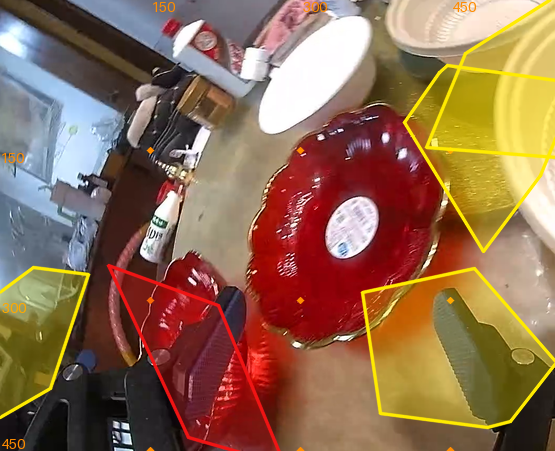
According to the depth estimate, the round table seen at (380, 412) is 0.183 metres from the camera.
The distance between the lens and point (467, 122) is 0.179 metres.
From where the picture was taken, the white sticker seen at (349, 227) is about 0.215 metres away.
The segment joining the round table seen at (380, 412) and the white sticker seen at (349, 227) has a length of 0.129 metres.
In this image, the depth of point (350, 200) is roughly 0.225 metres.
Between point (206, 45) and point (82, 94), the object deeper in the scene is point (82, 94).
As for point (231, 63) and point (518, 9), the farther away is point (231, 63).
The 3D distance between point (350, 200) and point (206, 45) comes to 0.380 metres.
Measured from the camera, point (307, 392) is 0.238 metres away.
